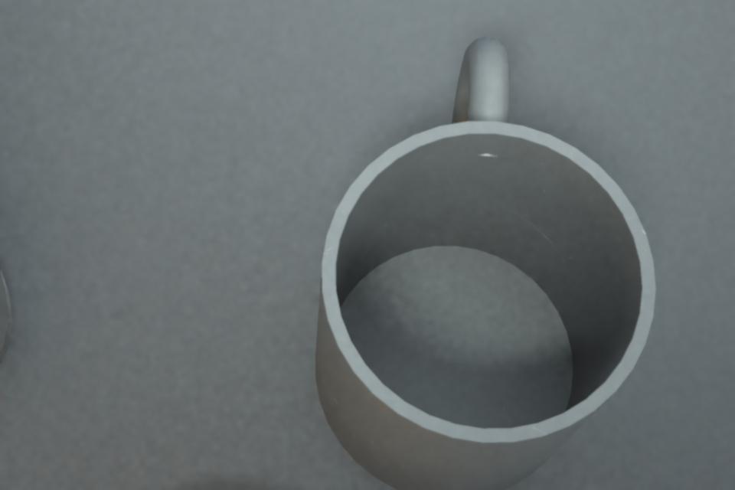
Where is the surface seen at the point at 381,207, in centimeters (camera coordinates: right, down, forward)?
(0.3, -0.9, 35.6)

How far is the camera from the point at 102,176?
41.7 centimetres

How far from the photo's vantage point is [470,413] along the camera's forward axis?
1.302 feet

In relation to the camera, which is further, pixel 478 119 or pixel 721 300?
pixel 721 300

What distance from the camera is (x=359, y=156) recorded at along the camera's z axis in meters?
0.423

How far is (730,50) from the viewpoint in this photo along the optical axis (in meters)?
0.439

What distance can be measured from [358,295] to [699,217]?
10.2cm

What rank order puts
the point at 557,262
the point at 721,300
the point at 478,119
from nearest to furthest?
the point at 478,119, the point at 557,262, the point at 721,300

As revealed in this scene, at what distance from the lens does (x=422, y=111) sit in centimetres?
42.8

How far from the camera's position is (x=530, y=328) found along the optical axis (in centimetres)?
40.5

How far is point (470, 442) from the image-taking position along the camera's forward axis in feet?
1.026

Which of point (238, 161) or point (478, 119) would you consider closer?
point (478, 119)

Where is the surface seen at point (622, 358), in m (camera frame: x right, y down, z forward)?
(0.056, 0.025, 0.318)

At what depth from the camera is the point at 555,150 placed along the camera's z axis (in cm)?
33.2

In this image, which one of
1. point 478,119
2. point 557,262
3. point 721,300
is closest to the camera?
point 478,119

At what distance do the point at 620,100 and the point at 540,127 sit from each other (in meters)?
0.026

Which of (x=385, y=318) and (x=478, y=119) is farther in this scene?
(x=385, y=318)

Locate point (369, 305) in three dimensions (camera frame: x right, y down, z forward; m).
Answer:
(0.001, 0.017, 0.405)

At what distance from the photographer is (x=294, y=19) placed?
43.5 centimetres

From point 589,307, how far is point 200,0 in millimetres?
151

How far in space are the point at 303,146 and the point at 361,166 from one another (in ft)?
0.059

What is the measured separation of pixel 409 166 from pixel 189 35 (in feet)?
0.391

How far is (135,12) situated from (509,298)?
0.140 metres
